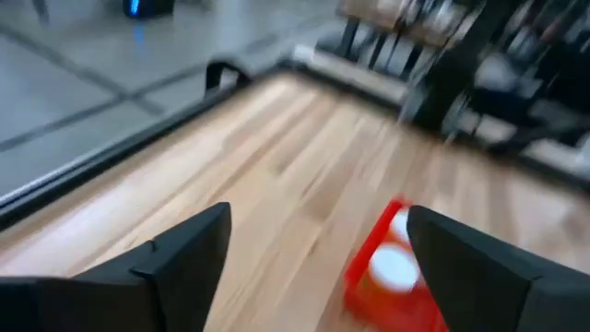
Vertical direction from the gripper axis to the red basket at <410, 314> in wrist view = down
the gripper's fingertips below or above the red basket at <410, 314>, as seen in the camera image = above
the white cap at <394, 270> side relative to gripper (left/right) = right
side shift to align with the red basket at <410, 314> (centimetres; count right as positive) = 10
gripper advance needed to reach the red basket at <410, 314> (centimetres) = 14
